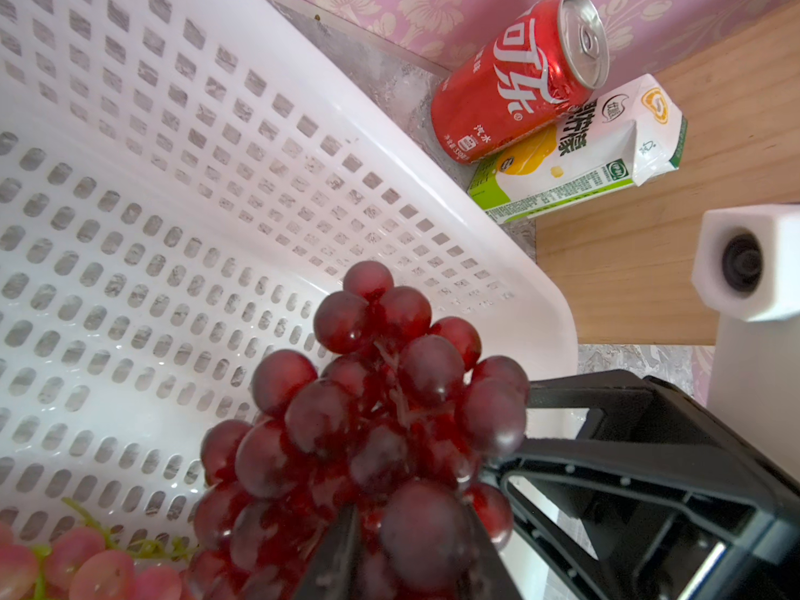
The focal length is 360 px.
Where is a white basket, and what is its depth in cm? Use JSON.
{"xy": [156, 174], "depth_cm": 17.6}
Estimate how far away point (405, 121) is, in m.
0.281
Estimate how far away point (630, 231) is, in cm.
29.5
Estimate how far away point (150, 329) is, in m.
0.175
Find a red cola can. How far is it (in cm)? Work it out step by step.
Pixel: (541, 68)
Edge pixels: (491, 42), (554, 120)
Span in pixels = √((554 - 491)² + (120 - 42)²) = 100 px
True span ≈ 6.2 cm
Depth = focal length · true span / span in pixels = 360 · 6.2 / 100 = 22.3 cm
